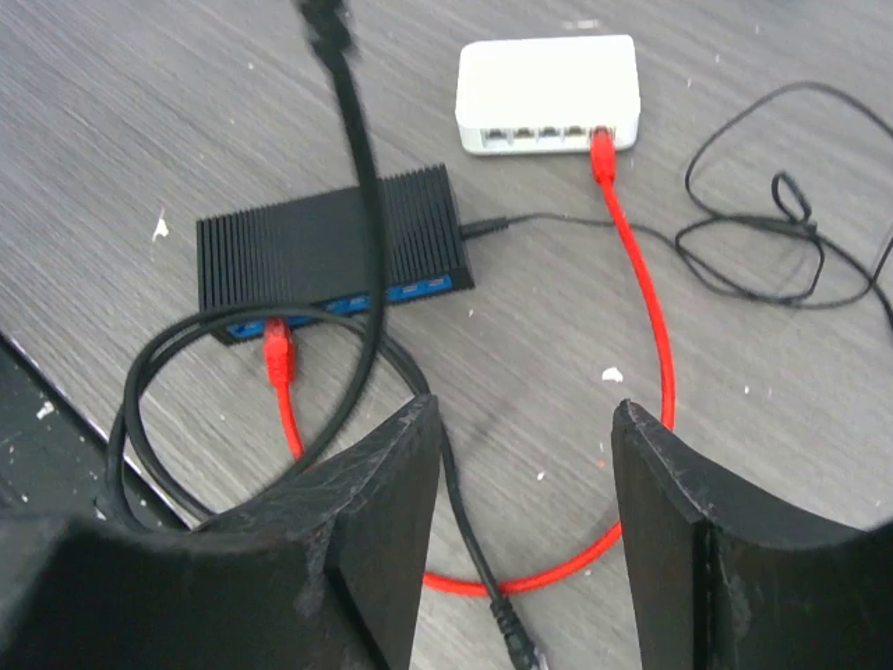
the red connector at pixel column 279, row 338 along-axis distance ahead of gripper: 118 mm
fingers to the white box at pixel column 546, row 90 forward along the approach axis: 246 mm
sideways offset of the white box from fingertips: right by 9 mm
